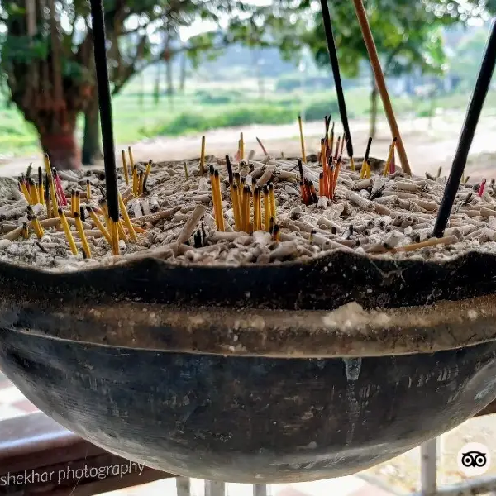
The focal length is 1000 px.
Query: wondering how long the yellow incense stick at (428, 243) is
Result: 4cm
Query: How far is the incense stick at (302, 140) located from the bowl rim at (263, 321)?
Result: 41cm
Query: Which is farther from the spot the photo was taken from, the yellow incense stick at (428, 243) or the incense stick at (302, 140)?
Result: the incense stick
